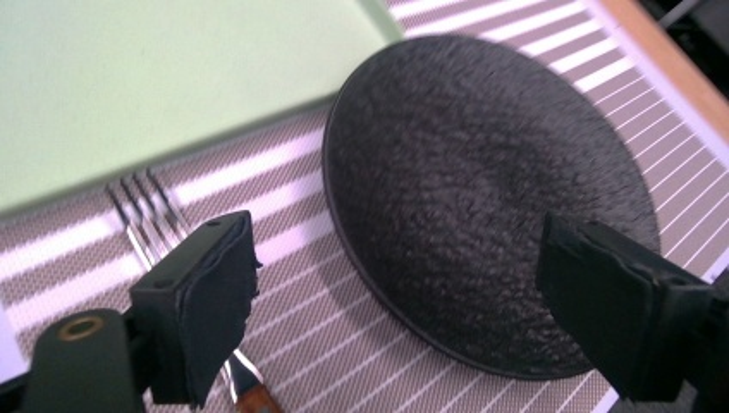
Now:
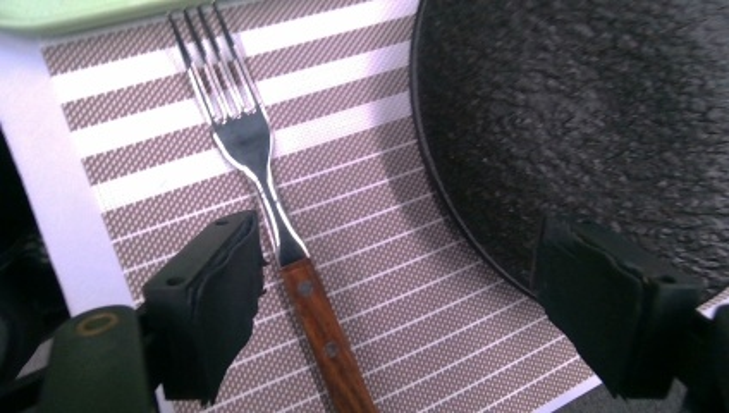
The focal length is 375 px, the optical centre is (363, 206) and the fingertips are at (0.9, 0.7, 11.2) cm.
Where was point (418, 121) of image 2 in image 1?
[341, 232]
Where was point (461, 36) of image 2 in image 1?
[364, 158]
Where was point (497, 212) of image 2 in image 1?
[431, 297]
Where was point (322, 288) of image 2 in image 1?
[281, 412]
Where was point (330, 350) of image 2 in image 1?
out of view
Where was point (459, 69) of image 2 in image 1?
[369, 183]
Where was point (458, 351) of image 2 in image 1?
out of view
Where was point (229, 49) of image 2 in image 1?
[164, 204]
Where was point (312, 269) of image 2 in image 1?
[267, 394]
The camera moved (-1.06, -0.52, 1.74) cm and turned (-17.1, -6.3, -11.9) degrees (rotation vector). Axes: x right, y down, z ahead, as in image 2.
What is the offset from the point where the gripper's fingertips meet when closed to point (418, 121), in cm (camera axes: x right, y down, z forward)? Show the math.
Same point in image 1: (341, 232)
Lens distortion: small
With the camera's turn undone = (341, 232) rotated by (17.1, 6.3, 11.9) degrees = (389, 118)
Shift in x = 389 - 418 = -29 px
Pixels from centre = 389 - 363 = 26 px
Depth = (focal length · move right - pixels from centre · move ahead) / shift = (375 · (-1.06) - 26 · 1.74) / (-29) = (-397.5 - 45.24) / (-29) = -442.74 / (-29) = 15.3 cm
Right of the camera = (x - centre x) · depth / focal length = (418 - 363) · 15.3 / 375 = 2.2 cm
Down from the camera = (y - centre y) · depth / focal length = (121 - 206) · 15.3 / 375 = -3.5 cm
From the fingertips = (right, down, depth) - fingertips = (2.2, -3.5, 15.3) - (0.9, 0.7, 11.2) = (1.3, -4.2, 4.1) cm
Would closing now pinch that exact spot? no
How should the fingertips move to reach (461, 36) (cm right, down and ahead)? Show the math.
Same point in image 1: (364, 158)
Lens distortion: small
With the camera's turn undone = (364, 158) rotated by (17.1, 6.3, 11.9) degrees = (431, 42)
Shift in x = 431 - 461 = -30 px
Pixels from centre = 431 - 363 = 68 px
Depth = (focal length · move right - pixels from centre · move ahead) / shift = (375 · (-1.06) - 68 · 1.74) / (-30) = (-397.5 - 118.32) / (-30) = -515.82 / (-30) = 17.2 cm
Right of the camera = (x - centre x) · depth / focal length = (461 - 363) · 17.2 / 375 = 4.5 cm
Down from the camera = (y - centre y) · depth / focal length = (36 - 206) · 17.2 / 375 = -7.8 cm
From the fingertips = (right, down, depth) - fingertips = (4.5, -7.8, 17.2) - (0.9, 0.7, 11.2) = (3.6, -8.5, 6.0) cm
Would closing now pinch that exact spot? no
